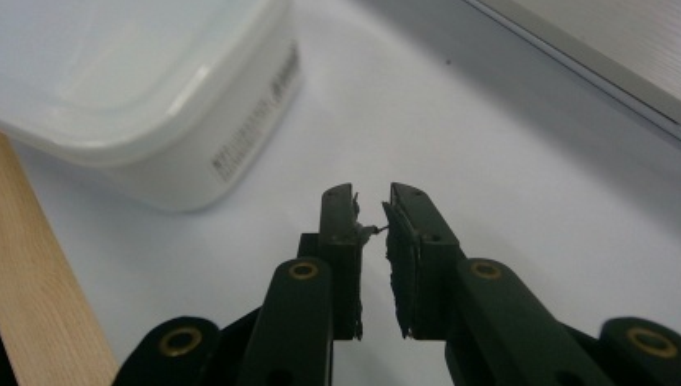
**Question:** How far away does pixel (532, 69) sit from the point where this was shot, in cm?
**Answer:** 18.1 cm.

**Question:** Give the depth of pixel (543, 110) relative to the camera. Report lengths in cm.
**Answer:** 17.0 cm.

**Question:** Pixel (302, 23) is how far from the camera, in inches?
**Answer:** 8.0 in.

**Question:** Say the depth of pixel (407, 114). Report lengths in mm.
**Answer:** 174 mm.

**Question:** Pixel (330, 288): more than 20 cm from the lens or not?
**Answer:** No.

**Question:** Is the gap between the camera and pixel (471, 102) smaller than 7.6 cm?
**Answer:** No.

